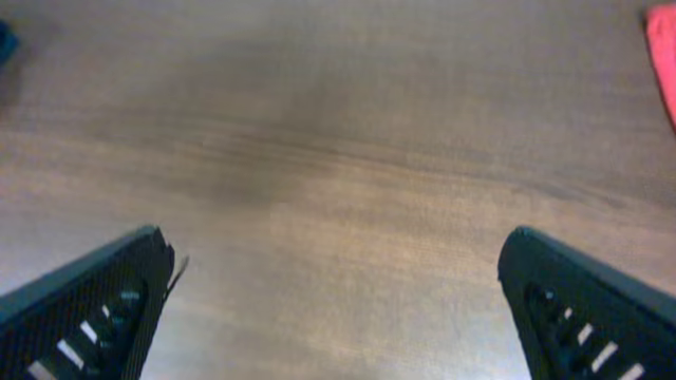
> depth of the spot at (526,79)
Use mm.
Around 405 millimeters
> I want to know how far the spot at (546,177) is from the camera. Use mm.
Around 352 millimeters
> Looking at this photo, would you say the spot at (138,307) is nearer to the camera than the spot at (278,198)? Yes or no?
Yes
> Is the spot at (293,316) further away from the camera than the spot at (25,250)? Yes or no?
No
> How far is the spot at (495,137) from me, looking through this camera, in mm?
Around 377 millimeters
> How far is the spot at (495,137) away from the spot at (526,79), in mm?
Around 94 millimeters
